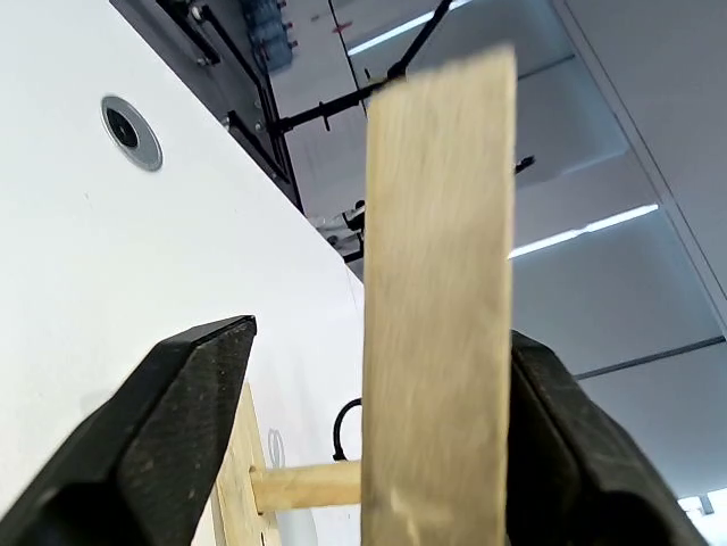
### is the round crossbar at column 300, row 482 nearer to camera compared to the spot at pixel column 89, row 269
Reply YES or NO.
NO

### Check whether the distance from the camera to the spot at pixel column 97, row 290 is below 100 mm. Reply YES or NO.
NO

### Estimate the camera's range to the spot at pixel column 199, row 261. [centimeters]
Roughly 31.7 cm from the viewpoint.

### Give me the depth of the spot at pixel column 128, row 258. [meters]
It's roughly 0.240 m from the lens.

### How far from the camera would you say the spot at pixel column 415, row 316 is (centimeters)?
Around 6.2 cm.

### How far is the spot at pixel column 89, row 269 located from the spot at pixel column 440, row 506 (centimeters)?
It's about 23.6 cm.

